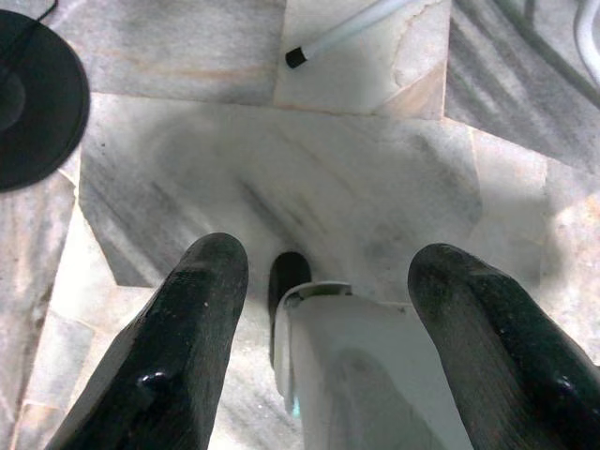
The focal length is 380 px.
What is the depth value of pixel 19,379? I'd estimate 60.6cm.
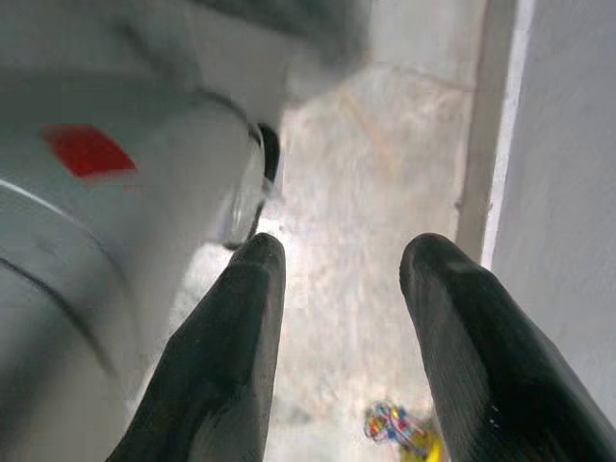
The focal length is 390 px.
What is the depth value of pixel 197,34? I'd estimate 53.4cm.
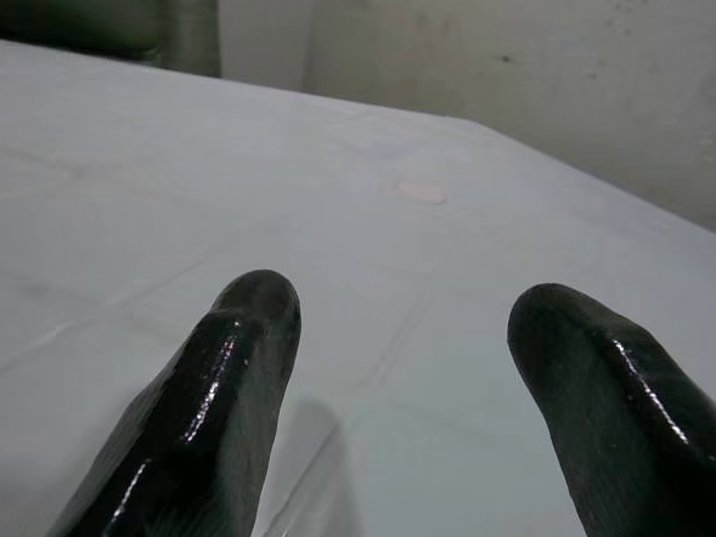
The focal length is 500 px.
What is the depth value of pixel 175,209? I'd estimate 31.1cm.
